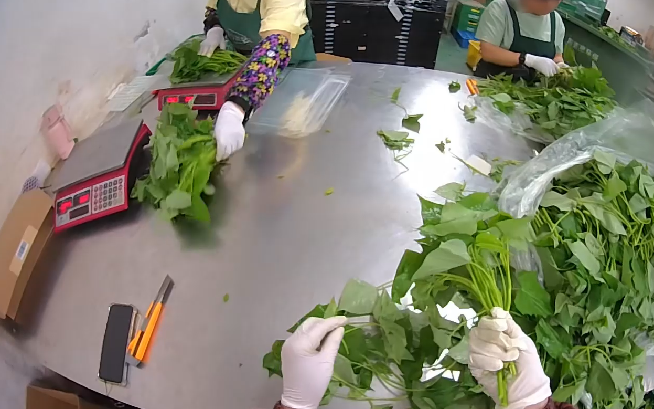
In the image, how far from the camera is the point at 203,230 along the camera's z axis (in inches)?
27.98

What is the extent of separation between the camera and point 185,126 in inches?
29.49

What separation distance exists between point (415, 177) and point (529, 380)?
589mm

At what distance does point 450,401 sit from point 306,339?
0.262 m

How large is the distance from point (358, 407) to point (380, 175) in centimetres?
52.6

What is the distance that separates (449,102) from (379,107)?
27.1 centimetres

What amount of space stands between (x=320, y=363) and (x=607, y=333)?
50.9 centimetres

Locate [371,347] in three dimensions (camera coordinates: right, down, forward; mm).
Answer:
(66, 232, 484)

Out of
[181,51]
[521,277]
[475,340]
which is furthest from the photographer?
[181,51]

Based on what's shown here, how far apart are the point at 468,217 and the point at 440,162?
0.495m

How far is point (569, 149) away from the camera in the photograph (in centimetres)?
51.8

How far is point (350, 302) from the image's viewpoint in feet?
1.789

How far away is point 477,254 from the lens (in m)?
0.362

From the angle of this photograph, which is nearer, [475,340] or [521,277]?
[475,340]

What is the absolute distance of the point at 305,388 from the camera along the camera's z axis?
1.075ft

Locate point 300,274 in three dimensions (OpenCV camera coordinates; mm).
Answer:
(-52, 131, 604)

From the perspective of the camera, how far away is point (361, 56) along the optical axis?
2.446m

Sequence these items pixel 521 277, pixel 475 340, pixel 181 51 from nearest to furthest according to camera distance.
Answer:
pixel 475 340 < pixel 521 277 < pixel 181 51

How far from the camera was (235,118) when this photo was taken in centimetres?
78.0

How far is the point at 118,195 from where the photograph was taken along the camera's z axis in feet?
2.403

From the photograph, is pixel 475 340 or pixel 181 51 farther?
pixel 181 51

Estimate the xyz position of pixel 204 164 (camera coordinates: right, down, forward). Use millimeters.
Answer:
(-283, -95, 694)
